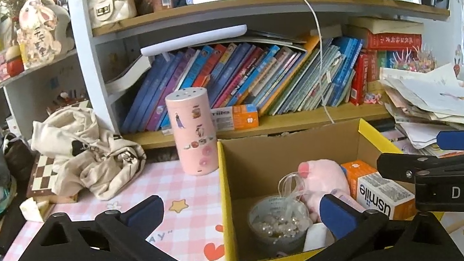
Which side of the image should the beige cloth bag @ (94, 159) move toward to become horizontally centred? Right.
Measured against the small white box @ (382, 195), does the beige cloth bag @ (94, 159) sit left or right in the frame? Left.
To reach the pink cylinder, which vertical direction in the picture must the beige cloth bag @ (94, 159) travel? Up.
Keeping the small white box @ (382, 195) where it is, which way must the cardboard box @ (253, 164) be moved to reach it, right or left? Right.
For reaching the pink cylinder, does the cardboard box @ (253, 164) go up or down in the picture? Up.
